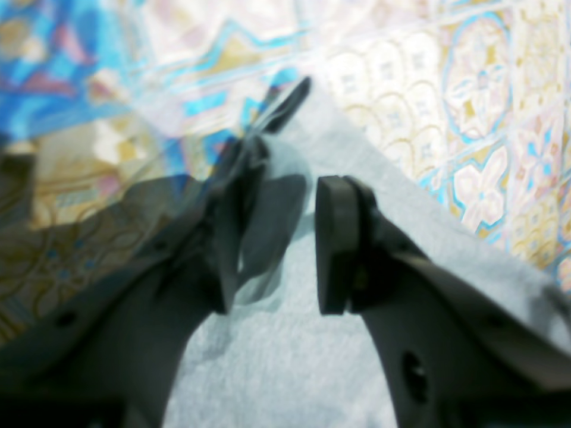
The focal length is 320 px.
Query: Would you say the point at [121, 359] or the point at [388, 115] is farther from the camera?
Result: the point at [388, 115]
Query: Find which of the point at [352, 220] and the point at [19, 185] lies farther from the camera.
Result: the point at [19, 185]
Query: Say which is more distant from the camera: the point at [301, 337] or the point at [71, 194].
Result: the point at [301, 337]
